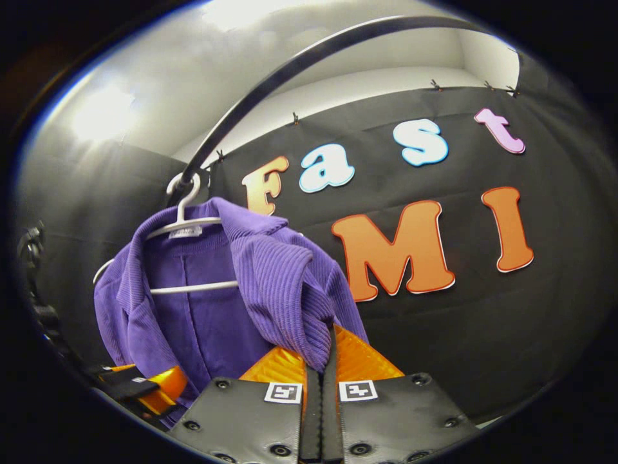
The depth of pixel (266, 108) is 72.6 inches.
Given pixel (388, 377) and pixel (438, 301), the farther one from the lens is pixel (438, 301).
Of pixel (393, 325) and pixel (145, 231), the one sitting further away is pixel (393, 325).
